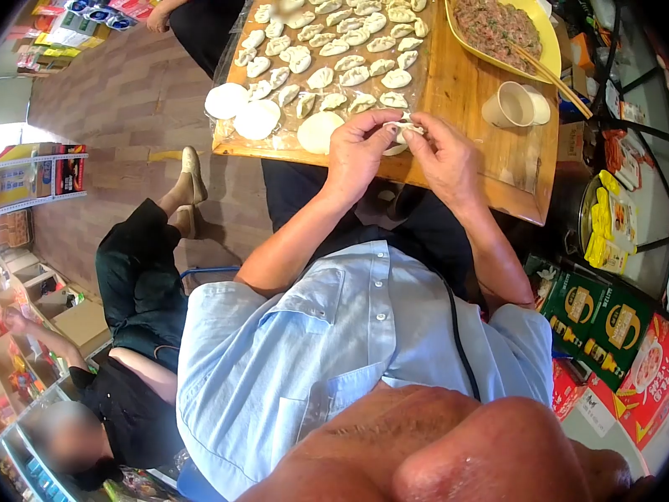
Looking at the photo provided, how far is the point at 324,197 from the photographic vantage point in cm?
31.3

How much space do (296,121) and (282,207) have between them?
189mm

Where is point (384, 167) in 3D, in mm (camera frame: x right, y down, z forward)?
(83, -138, 403)

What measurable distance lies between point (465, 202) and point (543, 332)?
0.236 meters

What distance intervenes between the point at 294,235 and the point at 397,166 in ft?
0.678

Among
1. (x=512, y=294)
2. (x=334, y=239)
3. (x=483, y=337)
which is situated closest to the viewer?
(x=483, y=337)

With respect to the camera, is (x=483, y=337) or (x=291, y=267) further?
(x=291, y=267)

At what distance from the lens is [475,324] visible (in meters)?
0.264

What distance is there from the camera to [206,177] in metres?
1.132

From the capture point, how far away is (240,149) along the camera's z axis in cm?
41.7

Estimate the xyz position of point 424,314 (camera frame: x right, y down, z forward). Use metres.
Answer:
(0.105, 0.074, 0.280)

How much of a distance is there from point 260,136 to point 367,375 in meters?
0.390

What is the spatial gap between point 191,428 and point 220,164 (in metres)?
1.156

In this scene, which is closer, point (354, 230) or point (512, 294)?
point (512, 294)

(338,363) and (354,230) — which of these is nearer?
(338,363)

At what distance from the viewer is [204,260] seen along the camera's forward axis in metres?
1.239

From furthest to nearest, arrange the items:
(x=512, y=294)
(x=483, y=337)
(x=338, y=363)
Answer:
(x=512, y=294) > (x=483, y=337) > (x=338, y=363)

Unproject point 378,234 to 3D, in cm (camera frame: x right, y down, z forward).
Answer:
(8.7, -3.3, 50.9)

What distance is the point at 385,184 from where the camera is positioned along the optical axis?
1.040 meters

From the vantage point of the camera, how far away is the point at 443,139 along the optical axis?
10.34 inches

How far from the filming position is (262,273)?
36.7cm

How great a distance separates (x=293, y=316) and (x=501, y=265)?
299 millimetres

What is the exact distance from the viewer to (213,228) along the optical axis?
1.182 m
